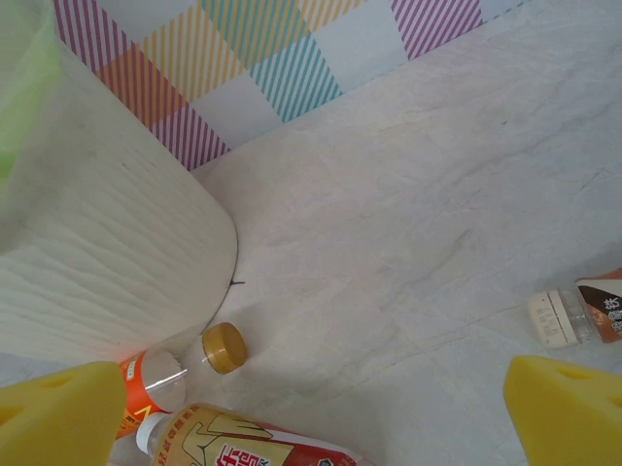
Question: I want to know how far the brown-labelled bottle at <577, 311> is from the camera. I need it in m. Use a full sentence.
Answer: The distance between the lens and the brown-labelled bottle at <577, 311> is 0.213 m.

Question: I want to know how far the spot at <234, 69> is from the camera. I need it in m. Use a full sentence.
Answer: The distance between the lens and the spot at <234, 69> is 0.450 m.

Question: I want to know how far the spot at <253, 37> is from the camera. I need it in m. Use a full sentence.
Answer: The distance between the lens and the spot at <253, 37> is 0.423 m.

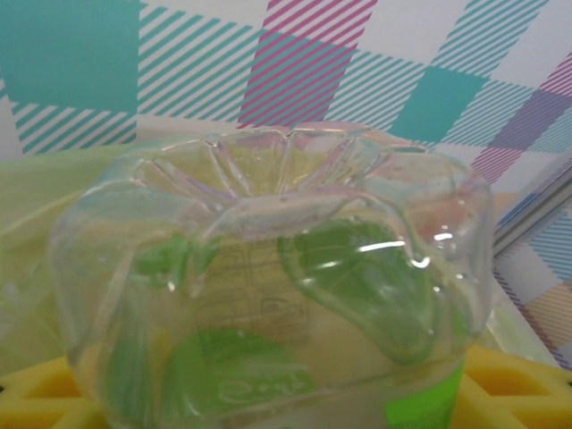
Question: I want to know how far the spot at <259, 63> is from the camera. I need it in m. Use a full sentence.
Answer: The distance between the lens and the spot at <259, 63> is 0.289 m.

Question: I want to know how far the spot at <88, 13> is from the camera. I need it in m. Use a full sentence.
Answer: The distance between the lens and the spot at <88, 13> is 0.228 m.

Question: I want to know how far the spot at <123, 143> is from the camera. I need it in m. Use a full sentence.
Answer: The distance between the lens and the spot at <123, 143> is 0.310 m.

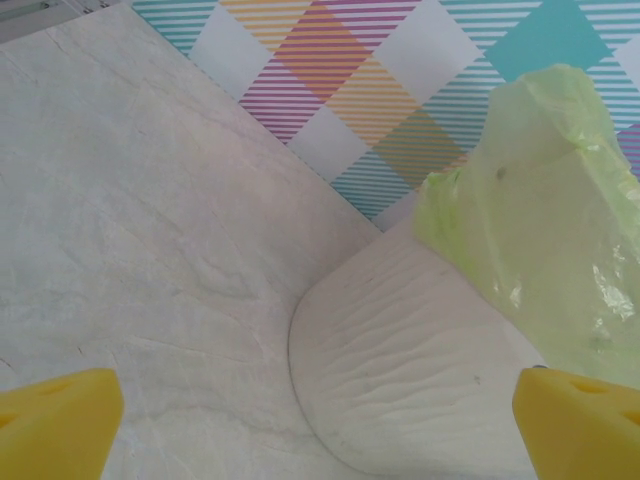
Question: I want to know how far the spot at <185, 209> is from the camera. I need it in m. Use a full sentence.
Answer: The distance between the lens and the spot at <185, 209> is 0.397 m.

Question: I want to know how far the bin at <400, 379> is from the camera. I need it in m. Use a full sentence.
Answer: The distance between the lens and the bin at <400, 379> is 0.282 m.

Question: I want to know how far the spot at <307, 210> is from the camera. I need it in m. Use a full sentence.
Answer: The distance between the lens and the spot at <307, 210> is 0.518 m.

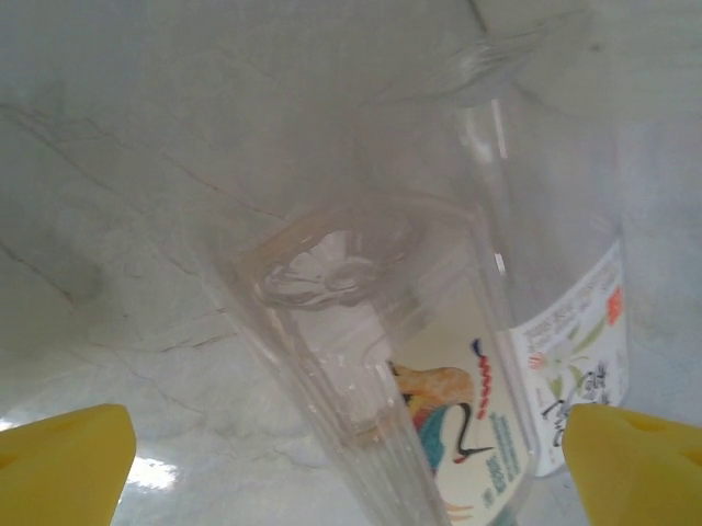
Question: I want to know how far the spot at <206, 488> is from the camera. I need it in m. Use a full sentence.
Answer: The distance between the lens and the spot at <206, 488> is 0.138 m.

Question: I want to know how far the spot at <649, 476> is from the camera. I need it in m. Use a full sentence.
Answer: The distance between the lens and the spot at <649, 476> is 0.068 m.

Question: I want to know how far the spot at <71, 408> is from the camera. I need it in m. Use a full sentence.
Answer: The distance between the lens and the spot at <71, 408> is 0.110 m.

